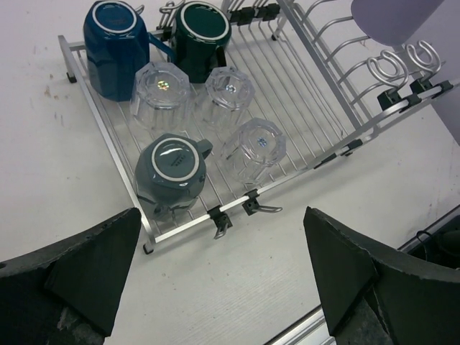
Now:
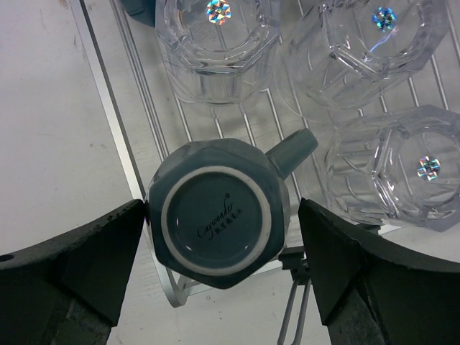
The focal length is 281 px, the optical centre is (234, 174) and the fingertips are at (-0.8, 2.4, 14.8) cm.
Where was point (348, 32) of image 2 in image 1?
[218, 93]
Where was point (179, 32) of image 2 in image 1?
[147, 92]
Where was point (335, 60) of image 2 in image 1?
[214, 103]
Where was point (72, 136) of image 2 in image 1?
[52, 174]
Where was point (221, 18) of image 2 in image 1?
[165, 88]
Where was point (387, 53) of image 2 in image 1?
[235, 100]
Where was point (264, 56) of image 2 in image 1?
[185, 103]
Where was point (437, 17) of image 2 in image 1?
[250, 87]
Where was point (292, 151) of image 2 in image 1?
[203, 149]
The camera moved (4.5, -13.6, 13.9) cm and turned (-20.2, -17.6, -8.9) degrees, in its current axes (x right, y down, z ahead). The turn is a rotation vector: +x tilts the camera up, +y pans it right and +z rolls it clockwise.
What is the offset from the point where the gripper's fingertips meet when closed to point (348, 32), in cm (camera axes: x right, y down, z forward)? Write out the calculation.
Match in image 1: (218, 93)
Lens distortion: small
Without the rotation = (218, 93) rotated by (20.2, 17.6, 8.9) degrees = (337, -34)
Disparity in y = -34 - 32 = -66 px
Pixels from centre = -34 - 174 = -208 px
Depth = (focal length × move down - pixels from centre × move ahead) / disparity = (281 × (-13.6) - (-208) × 13.9) / (-66) = (-3821.6 - (-2891.2)) / (-66) = -930.4 / (-66) = 14.1 cm
Right of the camera = (x - centre x) × depth / focal length = (348 - 234) × 14.1 / 281 = 5.7 cm
Down from the camera = (y - centre y) × depth / focal length = (32 - 174) × 14.1 / 281 = -7.1 cm
Offset = (right, down, depth) - fingertips = (5.7, -7.1, 14.1) - (-0.8, 2.4, 14.8) = (6.5, -9.5, -0.7) cm
Between the fingers? no
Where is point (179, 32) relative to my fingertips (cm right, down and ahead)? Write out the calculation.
Match in image 1: (147, 92)
Lens distortion: small
Without the rotation = (147, 92) rotated by (20.2, 17.6, 8.9) degrees = (253, -35)
Disparity in x = 253 - 179 = 74 px
Pixels from centre = 253 - 234 = 19 px
Depth = (focal length × move right - pixels from centre × move ahead) / disparity = (281 × 4.5 - 19 × 13.9) / 74 = (1264.5 - 264.1) / 74 = 1000.4 / 74 = 13.5 cm
Right of the camera = (x - centre x) × depth / focal length = (179 - 234) × 13.5 / 281 = -2.6 cm
Down from the camera = (y - centre y) × depth / focal length = (32 - 174) × 13.5 / 281 = -6.8 cm
Offset = (right, down, depth) - fingertips = (-2.6, -6.8, 13.5) - (-0.8, 2.4, 14.8) = (-1.8, -9.2, -1.3) cm
Between the fingers? no
